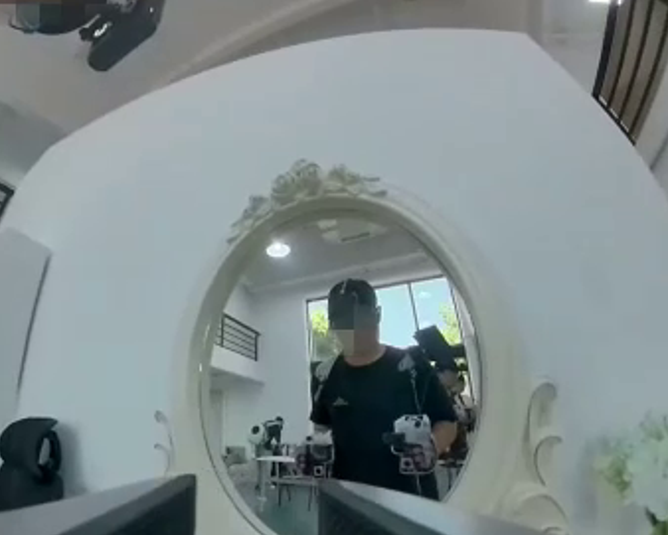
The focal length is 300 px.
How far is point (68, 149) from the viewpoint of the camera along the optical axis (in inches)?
68.81

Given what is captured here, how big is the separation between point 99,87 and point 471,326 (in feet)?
19.505

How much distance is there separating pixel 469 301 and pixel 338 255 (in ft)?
0.775

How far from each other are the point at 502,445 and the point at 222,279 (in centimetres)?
52.5

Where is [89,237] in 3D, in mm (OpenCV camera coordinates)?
(-859, -153, 867)

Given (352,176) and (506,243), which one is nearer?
(506,243)

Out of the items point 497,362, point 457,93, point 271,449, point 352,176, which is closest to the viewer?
point 497,362

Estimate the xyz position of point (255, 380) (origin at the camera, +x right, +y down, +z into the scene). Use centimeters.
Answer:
(-13.4, 19.6, 48.4)

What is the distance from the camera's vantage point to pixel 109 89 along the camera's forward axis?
384.8 cm

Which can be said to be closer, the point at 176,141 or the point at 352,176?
the point at 352,176

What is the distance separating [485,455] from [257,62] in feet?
4.302

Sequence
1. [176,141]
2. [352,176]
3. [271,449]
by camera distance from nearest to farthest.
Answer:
[271,449], [352,176], [176,141]

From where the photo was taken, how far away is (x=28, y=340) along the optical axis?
784mm

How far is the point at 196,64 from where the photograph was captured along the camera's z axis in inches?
166.79

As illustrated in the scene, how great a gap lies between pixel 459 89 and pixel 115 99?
5596 millimetres

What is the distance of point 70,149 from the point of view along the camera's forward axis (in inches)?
67.77

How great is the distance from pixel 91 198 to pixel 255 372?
1151mm

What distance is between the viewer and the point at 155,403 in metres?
0.457

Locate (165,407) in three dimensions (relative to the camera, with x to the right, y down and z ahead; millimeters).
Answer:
(-303, 249, 440)

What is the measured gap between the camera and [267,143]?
716 millimetres

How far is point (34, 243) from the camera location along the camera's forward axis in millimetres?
942

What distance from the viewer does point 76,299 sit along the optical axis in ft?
2.411
